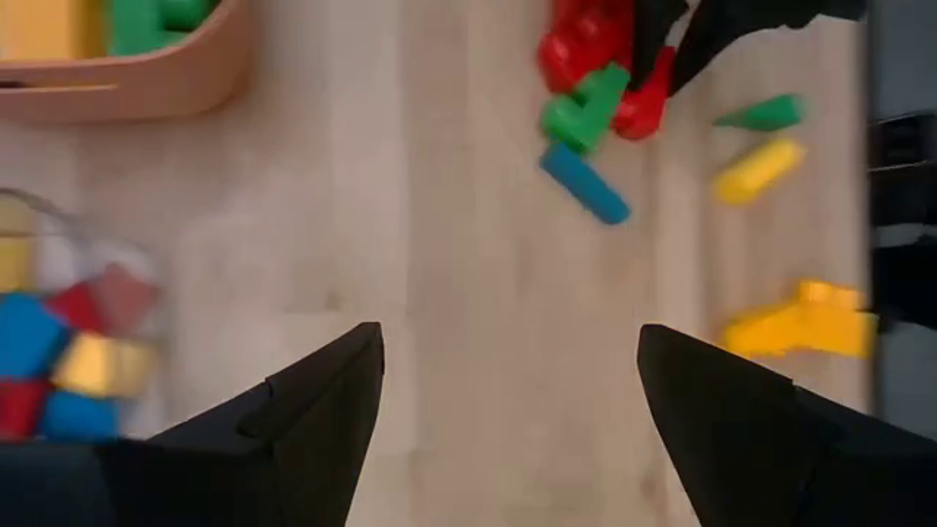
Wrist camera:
Operator: If a detector's box for the blue block at column 564, row 166 landed squarely on the yellow block at column 747, row 177, is the box displaced to the left or right of where it belongs? Answer in JSON.
Robot: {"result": "right"}
Operator: If the green block at column 580, row 111 and the yellow block at column 747, row 177 swapped places, which one would move leftward in the picture, the green block at column 580, row 111 or the yellow block at column 747, row 177? Answer in JSON.
Robot: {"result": "the yellow block"}
Operator: Would you agree or disagree that, from the camera's view, the green block at column 580, row 111 is not on the gripper's right? Answer in JSON.
Robot: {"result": "disagree"}
